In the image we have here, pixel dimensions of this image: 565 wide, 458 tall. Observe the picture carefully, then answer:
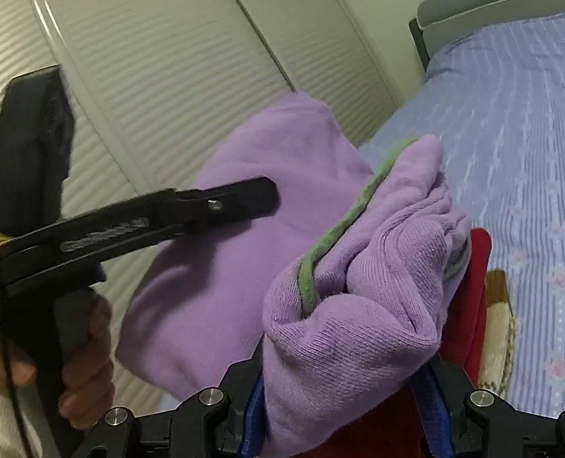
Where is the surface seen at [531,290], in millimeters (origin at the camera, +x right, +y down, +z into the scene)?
(232, 57, 246)

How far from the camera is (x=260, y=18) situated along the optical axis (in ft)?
4.640

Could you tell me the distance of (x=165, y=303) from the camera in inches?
6.30

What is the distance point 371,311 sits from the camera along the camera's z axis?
0.076 metres

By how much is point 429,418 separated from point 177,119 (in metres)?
1.232

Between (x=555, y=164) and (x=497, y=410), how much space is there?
45.8 cm

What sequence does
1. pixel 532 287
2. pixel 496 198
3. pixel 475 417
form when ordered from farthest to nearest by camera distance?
1. pixel 496 198
2. pixel 532 287
3. pixel 475 417

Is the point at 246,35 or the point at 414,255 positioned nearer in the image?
the point at 414,255

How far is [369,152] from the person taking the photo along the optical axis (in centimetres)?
87.0

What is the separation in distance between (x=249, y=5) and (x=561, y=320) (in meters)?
1.714

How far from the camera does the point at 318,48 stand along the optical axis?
65.10 inches

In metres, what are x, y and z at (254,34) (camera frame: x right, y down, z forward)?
(-0.170, -0.918, 1.388)

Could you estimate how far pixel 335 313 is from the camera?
0.255ft

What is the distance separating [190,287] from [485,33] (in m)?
1.669

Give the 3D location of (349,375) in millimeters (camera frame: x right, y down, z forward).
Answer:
(15, 36, 74)

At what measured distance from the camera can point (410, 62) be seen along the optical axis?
1.890 m

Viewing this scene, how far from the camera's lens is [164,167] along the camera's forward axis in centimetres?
109.0

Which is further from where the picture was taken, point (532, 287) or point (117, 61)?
point (117, 61)

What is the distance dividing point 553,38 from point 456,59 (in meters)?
0.449

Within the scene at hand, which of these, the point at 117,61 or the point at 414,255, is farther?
the point at 117,61

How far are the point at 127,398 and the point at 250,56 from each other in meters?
1.425

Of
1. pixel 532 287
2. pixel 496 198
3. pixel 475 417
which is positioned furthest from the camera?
pixel 496 198

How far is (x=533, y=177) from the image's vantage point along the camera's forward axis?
35.8 centimetres
